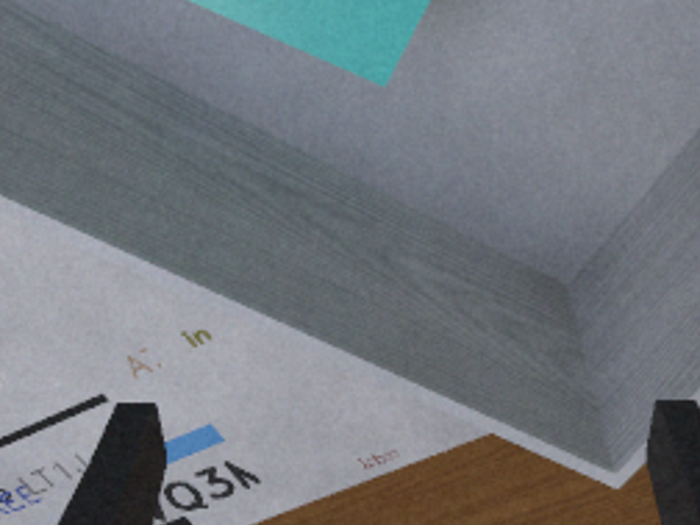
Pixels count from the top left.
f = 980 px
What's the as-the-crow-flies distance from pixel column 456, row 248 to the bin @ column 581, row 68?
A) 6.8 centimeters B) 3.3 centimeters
A
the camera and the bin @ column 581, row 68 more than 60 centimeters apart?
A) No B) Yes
A
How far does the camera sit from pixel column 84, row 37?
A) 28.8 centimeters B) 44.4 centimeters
A
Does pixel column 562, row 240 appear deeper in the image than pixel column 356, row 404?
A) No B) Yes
A
